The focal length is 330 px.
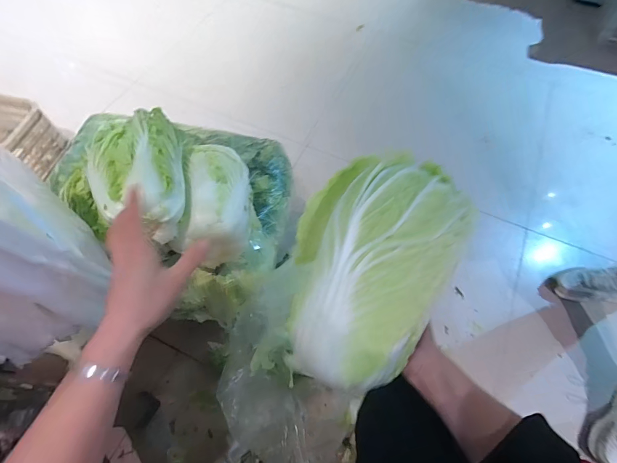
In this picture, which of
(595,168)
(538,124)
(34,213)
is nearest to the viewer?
(34,213)

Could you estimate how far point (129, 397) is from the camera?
31.54 inches

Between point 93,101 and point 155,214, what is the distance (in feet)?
3.36

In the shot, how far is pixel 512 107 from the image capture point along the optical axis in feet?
4.49

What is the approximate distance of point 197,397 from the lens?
825 mm

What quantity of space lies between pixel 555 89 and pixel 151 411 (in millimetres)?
1698

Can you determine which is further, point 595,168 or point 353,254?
point 595,168

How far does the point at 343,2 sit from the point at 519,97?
92.5 centimetres

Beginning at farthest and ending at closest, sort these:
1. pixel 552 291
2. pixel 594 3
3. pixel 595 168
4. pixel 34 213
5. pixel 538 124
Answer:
pixel 594 3, pixel 538 124, pixel 595 168, pixel 552 291, pixel 34 213

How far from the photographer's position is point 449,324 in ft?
2.96

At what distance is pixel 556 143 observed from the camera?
1.25m

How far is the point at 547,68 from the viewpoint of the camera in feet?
4.04

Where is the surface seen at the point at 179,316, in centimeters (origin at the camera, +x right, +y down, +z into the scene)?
(-29.0, 19.1, 73.0)

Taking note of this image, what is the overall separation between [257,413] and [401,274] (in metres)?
0.51

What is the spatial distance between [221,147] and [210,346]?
52.9 cm

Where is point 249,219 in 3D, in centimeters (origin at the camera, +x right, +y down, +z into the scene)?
(-11.4, -2.4, 62.9)

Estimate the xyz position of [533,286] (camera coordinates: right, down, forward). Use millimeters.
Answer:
(658, 162, 952)

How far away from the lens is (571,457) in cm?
34.9

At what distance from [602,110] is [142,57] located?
1875mm

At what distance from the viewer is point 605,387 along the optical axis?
2.708ft

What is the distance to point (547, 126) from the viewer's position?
1271 millimetres

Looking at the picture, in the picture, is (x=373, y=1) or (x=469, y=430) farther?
(x=373, y=1)

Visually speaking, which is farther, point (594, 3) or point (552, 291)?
point (594, 3)
